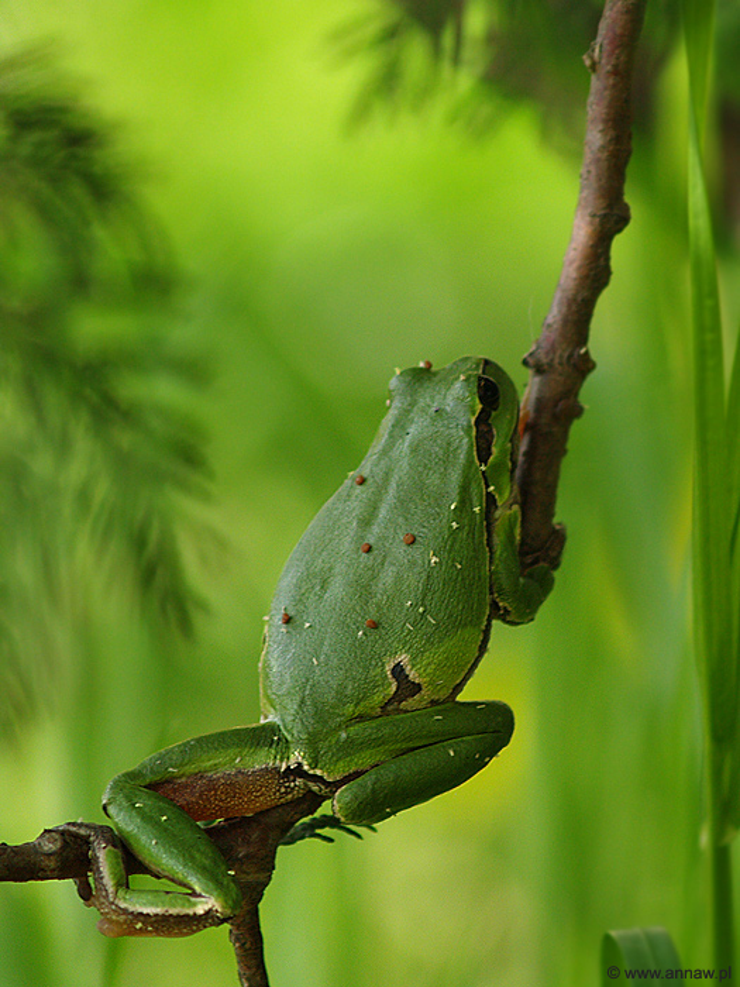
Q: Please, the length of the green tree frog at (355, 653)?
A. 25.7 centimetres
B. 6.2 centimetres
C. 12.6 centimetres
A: B.
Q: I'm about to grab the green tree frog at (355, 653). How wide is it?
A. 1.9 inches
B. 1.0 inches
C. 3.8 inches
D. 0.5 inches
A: B.
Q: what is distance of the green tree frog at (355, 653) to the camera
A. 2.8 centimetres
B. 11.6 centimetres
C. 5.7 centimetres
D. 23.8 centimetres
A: B.
